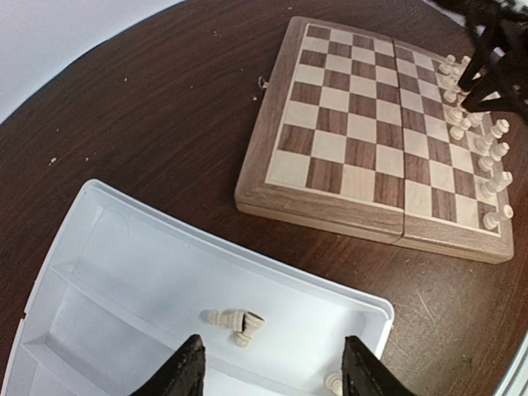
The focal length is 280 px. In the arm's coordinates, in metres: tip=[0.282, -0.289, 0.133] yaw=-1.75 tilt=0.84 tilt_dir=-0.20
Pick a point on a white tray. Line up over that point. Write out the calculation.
White tray: at (129, 278)
Spot straight below the gripper: (269, 335)
Offset right in the picture ≈ -0.122 m
Offset up in the picture ≈ 0.039 m
Picture right, in the arm's axes = (cos(yaw), sin(yaw)) = (cos(-1.75), sin(-1.75)) = (-0.178, -0.984)
Picture up, in the arm's axes = (-sin(yaw), cos(yaw)) = (0.984, -0.178)
Move = offset right * picture right + offset up * picture up = -0.122 * (-0.178, -0.984) + 0.039 * (0.984, -0.178) = (0.060, 0.113) m
Target = tip + move = (0.282, -0.289) + (0.060, 0.113) = (0.342, -0.176) m
Distance to move = sqrt(0.060^2 + 0.113^2) = 0.128 m
Lined up already (within 0.02 m)? 0.128 >= 0.02, so no
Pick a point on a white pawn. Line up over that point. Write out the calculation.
White pawn: at (446, 66)
Spot straight below the gripper: (269, 335)
Offset right in the picture ≈ 0.234 m
Offset up in the picture ≈ 0.305 m
Picture right, in the arm's axes = (cos(yaw), sin(yaw)) = (cos(-1.75), sin(-1.75)) = (-0.178, -0.984)
Picture up, in the arm's axes = (-sin(yaw), cos(yaw)) = (0.984, -0.178)
Move = offset right * picture right + offset up * picture up = 0.234 * (-0.178, -0.984) + 0.305 * (0.984, -0.178) = (0.258, -0.285) m
Target = tip + move = (0.282, -0.289) + (0.258, -0.285) = (0.540, -0.574) m
Distance to move = sqrt(0.258^2 + (-0.285)^2) = 0.384 m
Lined up already (within 0.02 m)? 0.384 >= 0.02, so no
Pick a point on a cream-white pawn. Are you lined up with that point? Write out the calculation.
Cream-white pawn: at (492, 219)
Spot straight below the gripper: (269, 335)
Offset right in the picture ≈ 0.212 m
Offset up in the picture ≈ 0.087 m
Picture right, in the arm's axes = (cos(yaw), sin(yaw)) = (cos(-1.75), sin(-1.75)) = (-0.178, -0.984)
Picture up, in the arm's axes = (-sin(yaw), cos(yaw)) = (0.984, -0.178)
Move = offset right * picture right + offset up * picture up = 0.212 * (-0.178, -0.984) + 0.087 * (0.984, -0.178) = (0.048, -0.224) m
Target = tip + move = (0.282, -0.289) + (0.048, -0.224) = (0.330, -0.513) m
Distance to move = sqrt(0.048^2 + (-0.224)^2) = 0.229 m
Lined up (within 0.02 m)? 0.229 >= 0.02, so no
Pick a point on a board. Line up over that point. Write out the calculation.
Board: at (355, 156)
Spot straight below the gripper: (269, 335)
Offset right in the picture ≈ 0.075 m
Offset up in the picture ≈ 0.149 m
Picture right, in the arm's axes = (cos(yaw), sin(yaw)) = (cos(-1.75), sin(-1.75)) = (-0.178, -0.984)
Picture up, in the arm's axes = (-sin(yaw), cos(yaw)) = (0.984, -0.178)
Move = offset right * picture right + offset up * picture up = 0.075 * (-0.178, -0.984) + 0.149 * (0.984, -0.178) = (0.133, -0.100) m
Target = tip + move = (0.282, -0.289) + (0.133, -0.100) = (0.415, -0.389) m
Distance to move = sqrt(0.133^2 + (-0.100)^2) = 0.166 m
Lined up already (within 0.02 m)? 0.166 >= 0.02, so no
